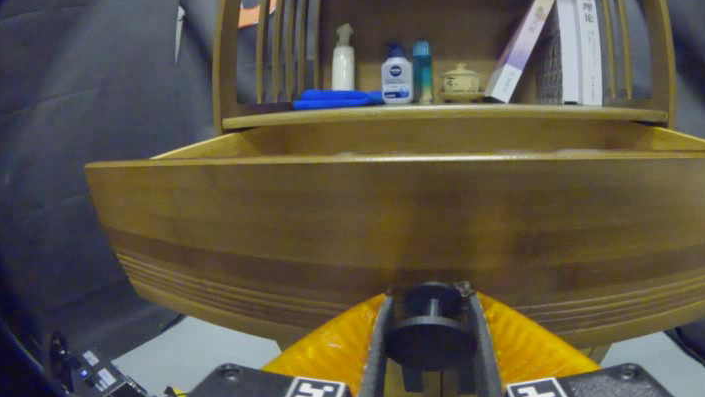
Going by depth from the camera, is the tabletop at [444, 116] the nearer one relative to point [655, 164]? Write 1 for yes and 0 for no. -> 0
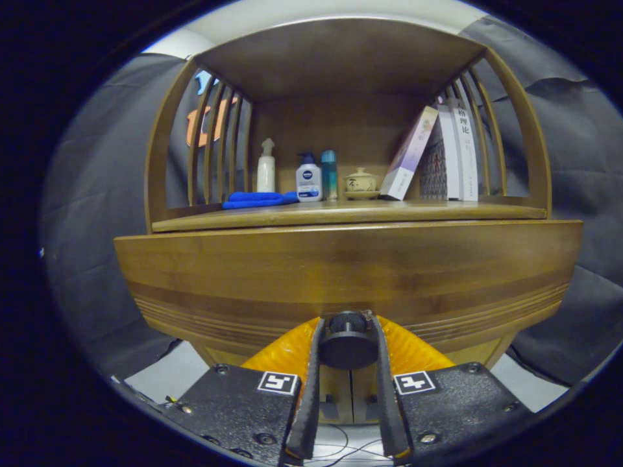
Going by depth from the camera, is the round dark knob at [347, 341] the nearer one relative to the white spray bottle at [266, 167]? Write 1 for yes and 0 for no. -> 1
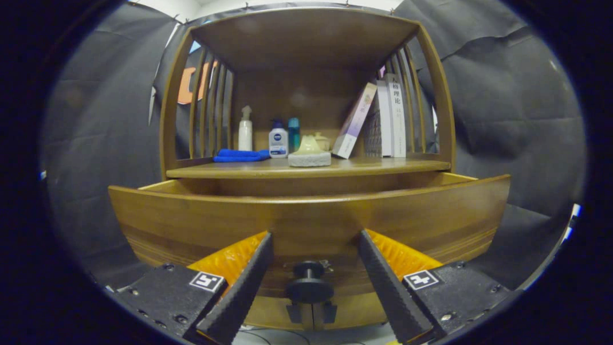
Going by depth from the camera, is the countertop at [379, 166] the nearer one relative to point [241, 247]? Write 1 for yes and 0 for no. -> 0
